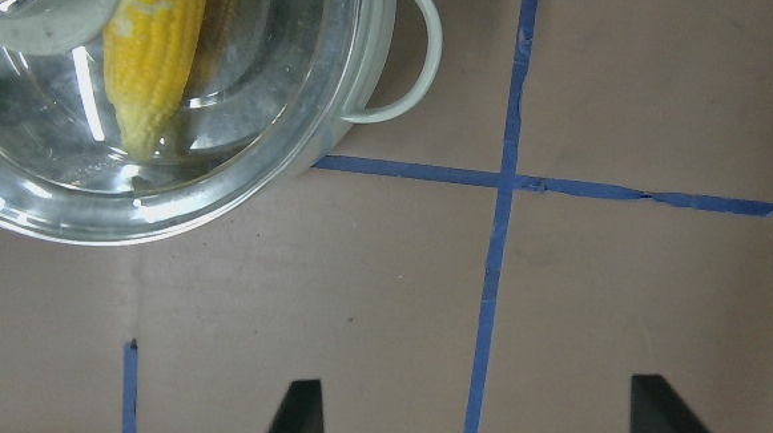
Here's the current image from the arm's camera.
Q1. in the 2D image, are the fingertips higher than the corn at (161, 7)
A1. No.

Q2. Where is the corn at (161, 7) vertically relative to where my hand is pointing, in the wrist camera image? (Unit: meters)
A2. Move 0.125 m up.

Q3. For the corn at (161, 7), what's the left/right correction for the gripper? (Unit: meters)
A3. 0.142 m left.

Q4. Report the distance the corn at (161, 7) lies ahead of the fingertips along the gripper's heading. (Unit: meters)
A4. It's 0.155 m.

